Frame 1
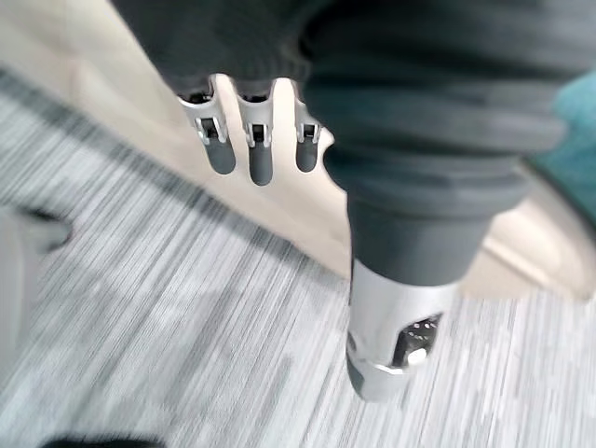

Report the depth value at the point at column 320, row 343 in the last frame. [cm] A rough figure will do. 68 centimeters.
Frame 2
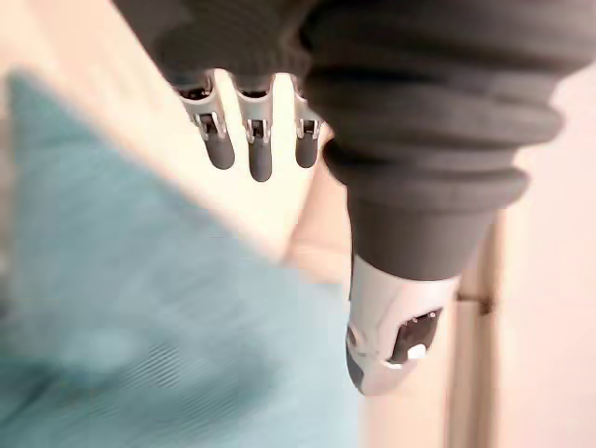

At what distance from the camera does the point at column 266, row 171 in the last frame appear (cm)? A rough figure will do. 17 centimeters.
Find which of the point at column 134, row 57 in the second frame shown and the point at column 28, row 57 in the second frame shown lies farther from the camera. The point at column 134, row 57 in the second frame shown.
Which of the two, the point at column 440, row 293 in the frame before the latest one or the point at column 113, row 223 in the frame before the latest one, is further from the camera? The point at column 113, row 223 in the frame before the latest one.
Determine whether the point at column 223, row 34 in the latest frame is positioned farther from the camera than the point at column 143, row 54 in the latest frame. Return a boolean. False
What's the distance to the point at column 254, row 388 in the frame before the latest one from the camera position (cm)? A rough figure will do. 60 centimeters.
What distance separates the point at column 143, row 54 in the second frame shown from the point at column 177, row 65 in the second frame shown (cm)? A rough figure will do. 12 centimeters.
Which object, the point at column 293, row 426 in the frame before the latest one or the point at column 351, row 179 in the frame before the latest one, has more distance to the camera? The point at column 293, row 426 in the frame before the latest one.
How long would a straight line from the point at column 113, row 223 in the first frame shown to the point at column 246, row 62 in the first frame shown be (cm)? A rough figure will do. 57 centimeters.
